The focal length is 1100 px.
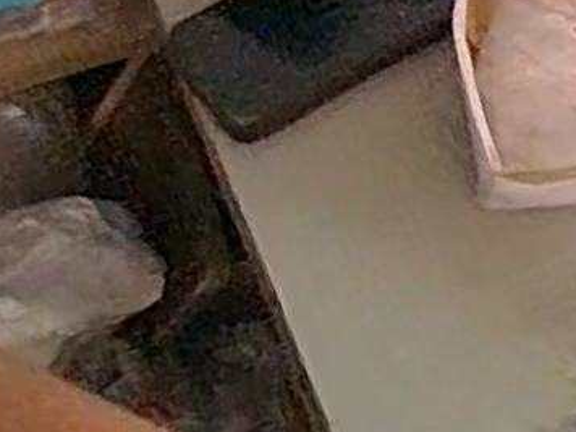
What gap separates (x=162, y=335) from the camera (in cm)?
93.8

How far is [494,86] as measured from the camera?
21.70 inches

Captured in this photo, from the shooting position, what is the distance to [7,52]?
2.321 feet

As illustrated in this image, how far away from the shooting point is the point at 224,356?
3.069 feet

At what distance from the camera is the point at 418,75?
570 millimetres

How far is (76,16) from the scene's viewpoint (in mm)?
703

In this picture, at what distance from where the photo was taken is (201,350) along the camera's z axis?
93.7 centimetres

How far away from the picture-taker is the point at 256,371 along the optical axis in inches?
36.77

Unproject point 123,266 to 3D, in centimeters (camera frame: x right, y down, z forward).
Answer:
(-12.9, 3.9, 90.9)

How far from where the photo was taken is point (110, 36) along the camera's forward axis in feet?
2.33
